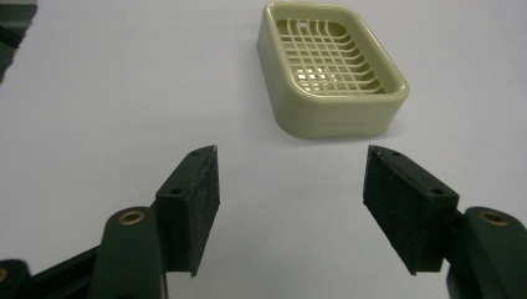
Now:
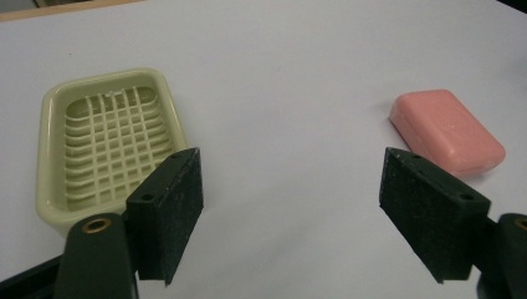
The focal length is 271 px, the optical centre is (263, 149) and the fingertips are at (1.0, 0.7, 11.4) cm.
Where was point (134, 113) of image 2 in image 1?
[329, 43]
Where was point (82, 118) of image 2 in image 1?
[284, 36]
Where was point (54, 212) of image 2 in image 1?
[303, 91]
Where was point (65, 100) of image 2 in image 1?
[276, 16]
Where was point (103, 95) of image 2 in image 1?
[301, 21]
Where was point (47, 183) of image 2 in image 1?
[290, 70]
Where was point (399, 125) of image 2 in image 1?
out of view
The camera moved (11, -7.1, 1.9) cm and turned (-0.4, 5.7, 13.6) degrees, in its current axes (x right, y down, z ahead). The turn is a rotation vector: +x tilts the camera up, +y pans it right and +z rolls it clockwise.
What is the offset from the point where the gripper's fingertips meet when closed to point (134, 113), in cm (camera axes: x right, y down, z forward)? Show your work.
Same point in image 1: (329, 43)
Lens distortion: small
Corrected for the turn = (329, 43) rotated by (0.4, -5.7, -13.6) degrees = (275, 33)
Shift in x = 275 - 134 = 141 px
Pixels from centre = 275 - 263 = 12 px
Depth = (focal length × move right - pixels from centre × move ahead) / shift = (271 × 11 - 12 × 1.9) / 141 = (2981 - 22.8) / 141 = 2958.2 / 141 = 21.0 cm
Right of the camera = (x - centre x) × depth / focal length = (134 - 263) × 21.0 / 271 = -10.0 cm
Down from the camera = (y - centre y) × depth / focal length = (113 - 149) × 21.0 / 271 = -2.8 cm
Offset = (right, down, depth) - fingertips = (-10.0, -2.8, 21.0) - (1.0, 0.7, 11.4) = (-11.0, -3.5, 9.6) cm
Would the fingertips close on that exact spot? no
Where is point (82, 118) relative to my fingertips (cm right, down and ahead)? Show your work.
Same point in image 1: (284, 36)
Lens distortion: small
Corrected for the turn = (284, 36) rotated by (0.4, -5.7, -13.6) degrees = (230, 35)
Shift in x = 230 - 82 = 148 px
Pixels from centre = 230 - 263 = -33 px
Depth = (focal length × move right - pixels from centre × move ahead) / shift = (271 × 11 - (-33) × 1.9) / 148 = (2981 - (-62.7)) / 148 = 3043.7 / 148 = 20.6 cm
Right of the camera ≈ -14.0 cm
Down from the camera ≈ -2.4 cm
Offset = (right, down, depth) - fingertips = (-14.0, -2.4, 20.6) - (1.0, 0.7, 11.4) = (-15.0, -3.1, 9.2) cm
Would the fingertips close on that exact spot? no
